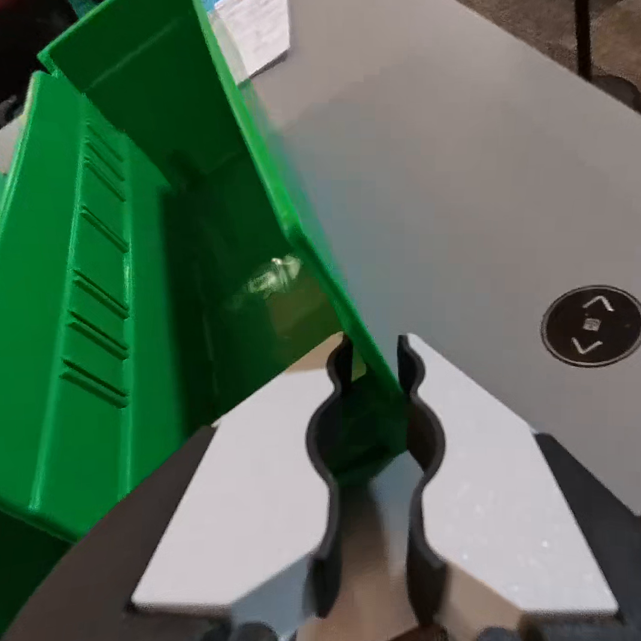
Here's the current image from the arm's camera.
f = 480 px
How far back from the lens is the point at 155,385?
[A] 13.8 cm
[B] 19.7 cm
[B]
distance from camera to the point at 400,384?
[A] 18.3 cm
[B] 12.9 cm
[B]
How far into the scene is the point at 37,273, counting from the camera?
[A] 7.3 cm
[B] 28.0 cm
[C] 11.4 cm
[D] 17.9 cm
[D]
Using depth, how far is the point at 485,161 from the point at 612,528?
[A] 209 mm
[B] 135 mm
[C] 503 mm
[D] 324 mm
[A]
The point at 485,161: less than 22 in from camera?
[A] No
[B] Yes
[B]
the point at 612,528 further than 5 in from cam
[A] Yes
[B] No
[B]
